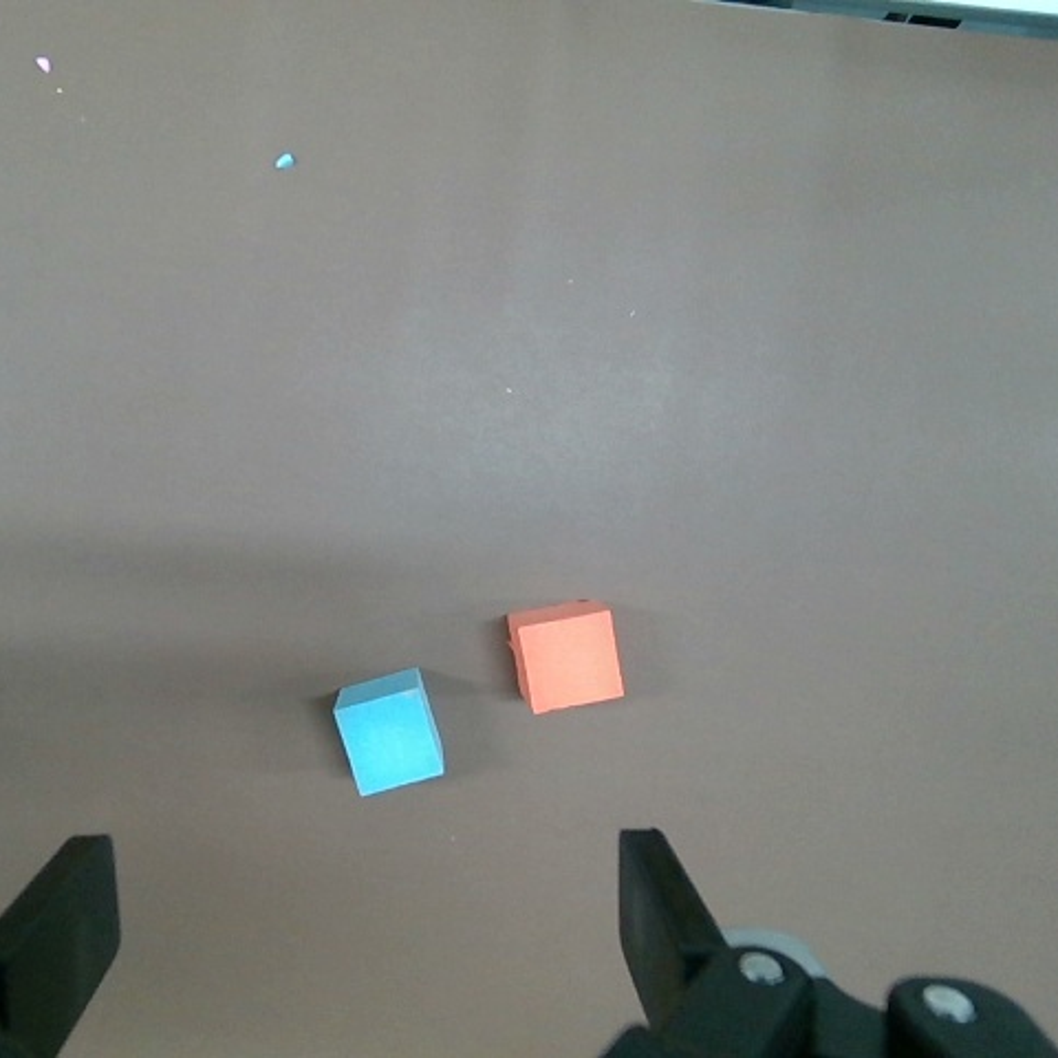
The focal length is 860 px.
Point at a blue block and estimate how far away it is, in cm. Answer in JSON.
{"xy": [384, 717], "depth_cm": 56.1}
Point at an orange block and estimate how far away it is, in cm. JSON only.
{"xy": [565, 644], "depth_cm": 55.7}
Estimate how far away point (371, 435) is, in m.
0.603
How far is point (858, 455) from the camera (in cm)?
61.0
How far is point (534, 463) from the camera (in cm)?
60.6
